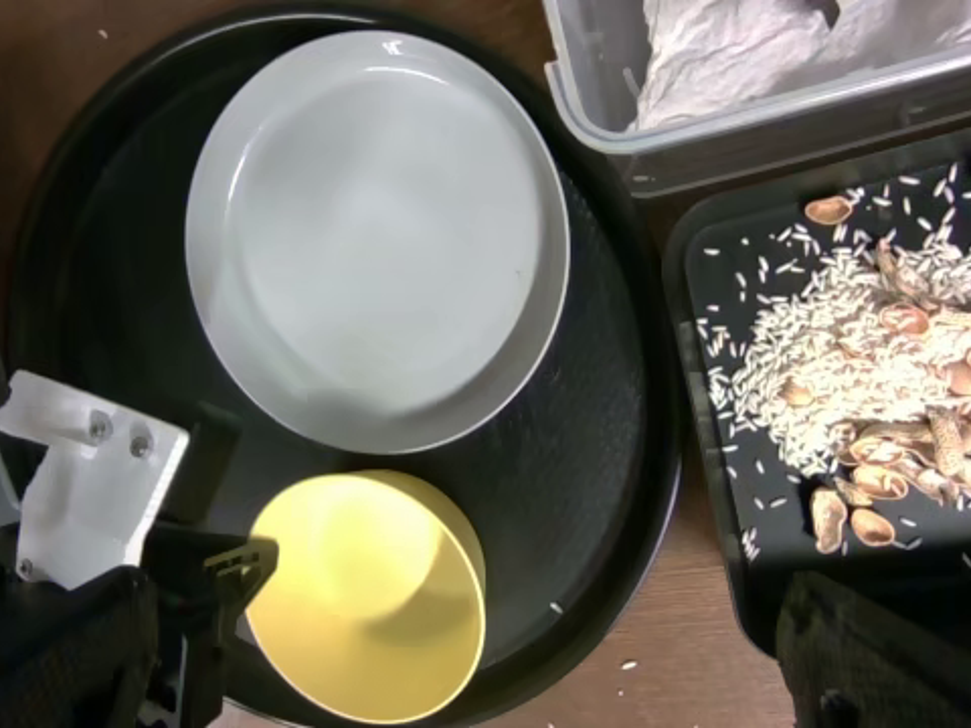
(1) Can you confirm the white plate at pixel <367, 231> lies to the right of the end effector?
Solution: no
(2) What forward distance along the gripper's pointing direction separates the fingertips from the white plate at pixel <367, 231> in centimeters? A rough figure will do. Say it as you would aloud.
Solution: twenty-four centimetres
